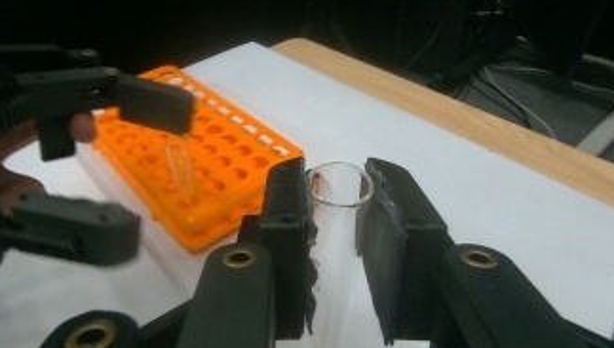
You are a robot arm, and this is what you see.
Operator: If I'm looking through this camera, how far away is point <498, 263> in inches? A rough figure will do. Tell me briefly.
Robot: Estimated at 3 inches.
Operator: what is distance of point <609, 274> to the camera
Measure in inches. A rough figure will do. Tell me briefly.
Robot: About 12 inches.
Operator: Out of point <173, 2> and point <487, 189>, which one is the farther away? Tell me briefly.
Robot: Point <173, 2> is further away.
Operator: Please tell me whether point <443, 270> or point <324, 291> is farther from the camera. Tell me briefly.
Robot: Point <324, 291> is farther.
Operator: How far away does point <582, 274> sit from the point where this was shot in inches? A rough figure will do. Tell me briefly.
Robot: Approximately 12 inches.
Operator: dist point <173, 2> to point <609, 274> in inches? A rough figure will do. Tell me briefly.
Robot: Straight line: 48 inches.
